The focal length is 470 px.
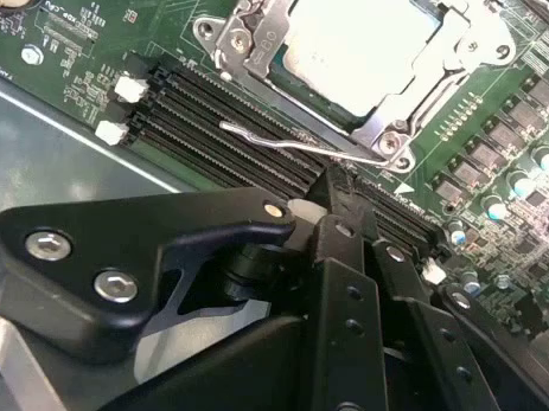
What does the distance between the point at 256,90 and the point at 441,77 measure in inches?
2.76

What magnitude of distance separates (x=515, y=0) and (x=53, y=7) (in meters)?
0.17

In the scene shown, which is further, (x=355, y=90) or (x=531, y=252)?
(x=531, y=252)

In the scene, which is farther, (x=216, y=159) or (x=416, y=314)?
(x=216, y=159)

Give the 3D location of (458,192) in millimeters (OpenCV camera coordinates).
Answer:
(77, -5, 192)

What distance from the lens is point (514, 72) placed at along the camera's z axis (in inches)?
6.75

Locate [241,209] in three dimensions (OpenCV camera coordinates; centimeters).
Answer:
(-0.7, 0.1, 10.7)

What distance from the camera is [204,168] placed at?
0.20 meters

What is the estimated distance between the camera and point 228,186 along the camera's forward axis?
0.21m

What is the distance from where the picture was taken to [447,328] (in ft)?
0.30

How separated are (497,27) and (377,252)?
0.10 metres

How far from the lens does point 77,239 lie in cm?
7.7

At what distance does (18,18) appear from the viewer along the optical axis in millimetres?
183

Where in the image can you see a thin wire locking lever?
[318,149]

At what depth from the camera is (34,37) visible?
0.609 feet

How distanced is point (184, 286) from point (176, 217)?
15 millimetres

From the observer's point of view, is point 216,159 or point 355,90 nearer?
point 355,90

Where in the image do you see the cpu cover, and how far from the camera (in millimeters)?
(248, 27), 171 millimeters

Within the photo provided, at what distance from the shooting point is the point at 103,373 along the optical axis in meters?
0.07
